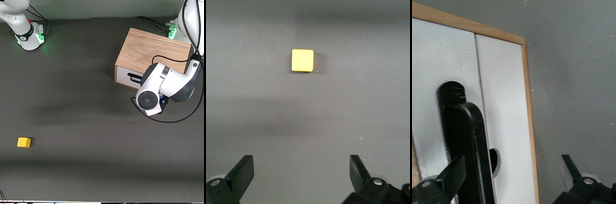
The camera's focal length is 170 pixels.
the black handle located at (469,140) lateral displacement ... left 3.8 centimetres
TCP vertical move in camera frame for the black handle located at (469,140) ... up
